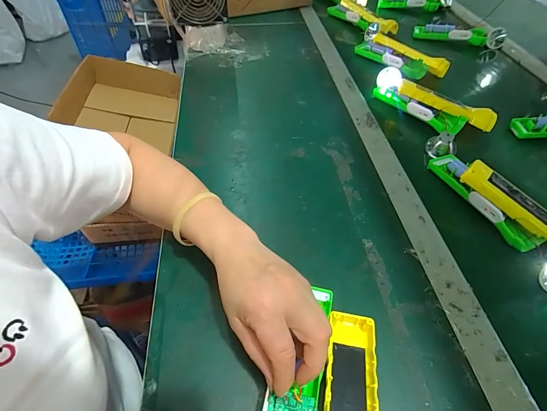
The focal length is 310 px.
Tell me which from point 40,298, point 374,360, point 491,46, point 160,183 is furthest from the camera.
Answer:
point 491,46

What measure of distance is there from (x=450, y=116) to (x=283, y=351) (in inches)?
18.96

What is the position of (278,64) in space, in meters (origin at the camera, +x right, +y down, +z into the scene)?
(0.011, -0.301, 0.657)

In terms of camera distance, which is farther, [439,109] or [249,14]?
[249,14]

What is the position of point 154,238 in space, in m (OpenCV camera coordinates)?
(-0.224, 0.062, 0.578)

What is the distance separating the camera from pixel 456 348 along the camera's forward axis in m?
0.30

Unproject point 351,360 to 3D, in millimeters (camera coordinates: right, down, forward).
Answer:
(84, 167, 330)

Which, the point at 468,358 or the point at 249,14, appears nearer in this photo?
the point at 468,358

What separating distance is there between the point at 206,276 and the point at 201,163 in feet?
0.61

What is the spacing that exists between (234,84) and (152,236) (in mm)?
324

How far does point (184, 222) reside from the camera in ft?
0.99

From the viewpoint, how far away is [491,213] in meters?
0.38

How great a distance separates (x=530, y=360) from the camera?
0.42m

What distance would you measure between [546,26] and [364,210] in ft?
4.77

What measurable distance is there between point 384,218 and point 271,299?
0.23m

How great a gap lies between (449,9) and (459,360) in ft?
3.16

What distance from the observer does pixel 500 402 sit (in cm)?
26.7

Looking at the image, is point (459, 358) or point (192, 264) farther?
point (192, 264)

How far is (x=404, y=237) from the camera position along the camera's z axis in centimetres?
37.4

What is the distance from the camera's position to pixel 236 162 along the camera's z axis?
46.0 centimetres

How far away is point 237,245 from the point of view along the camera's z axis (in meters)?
0.28

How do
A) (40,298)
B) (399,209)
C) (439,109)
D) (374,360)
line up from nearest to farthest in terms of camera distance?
(40,298)
(374,360)
(399,209)
(439,109)

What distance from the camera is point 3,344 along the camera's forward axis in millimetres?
178
